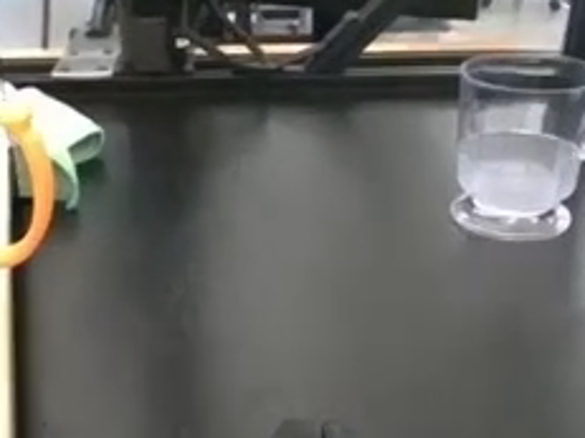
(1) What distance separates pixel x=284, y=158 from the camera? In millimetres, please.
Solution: 560 millimetres.
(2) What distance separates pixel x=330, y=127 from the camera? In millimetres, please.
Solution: 612 millimetres.
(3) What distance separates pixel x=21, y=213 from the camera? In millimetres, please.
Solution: 466 millimetres.
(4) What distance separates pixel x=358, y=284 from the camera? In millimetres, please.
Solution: 416 millimetres.
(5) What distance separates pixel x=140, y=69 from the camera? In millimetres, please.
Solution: 694 millimetres.
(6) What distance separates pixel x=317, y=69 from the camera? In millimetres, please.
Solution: 697 millimetres.
